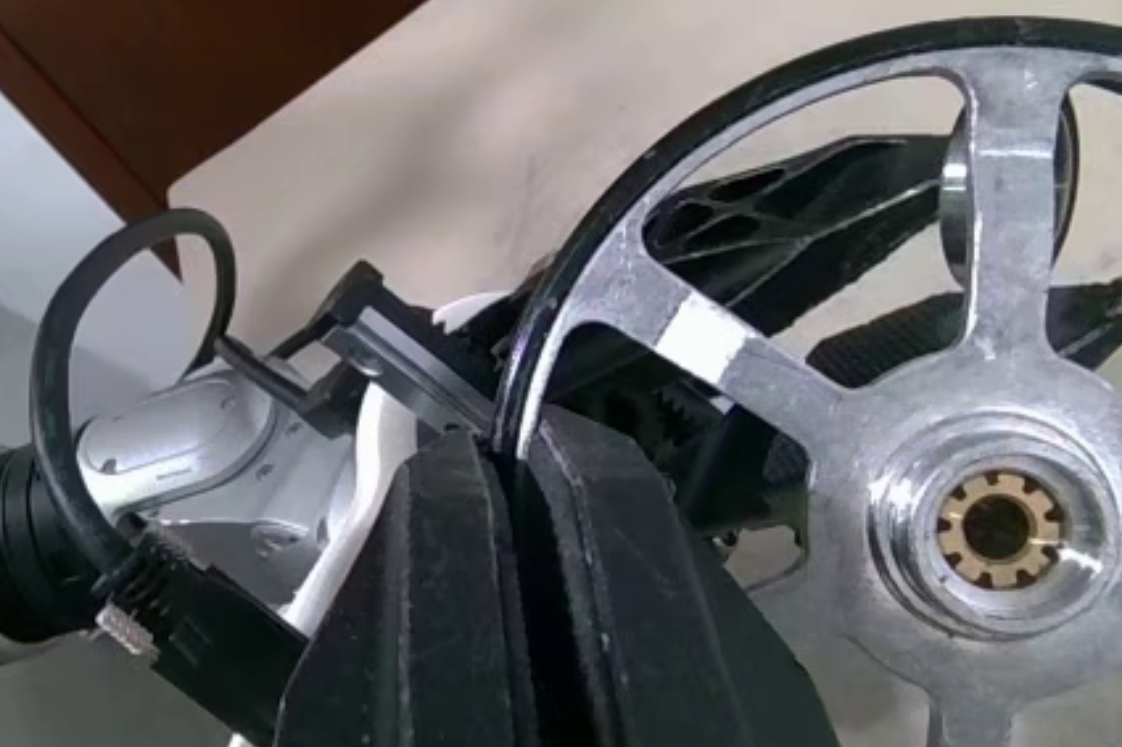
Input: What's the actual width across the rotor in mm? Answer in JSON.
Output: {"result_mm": 12}
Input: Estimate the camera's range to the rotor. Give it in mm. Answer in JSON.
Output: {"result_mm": 96}
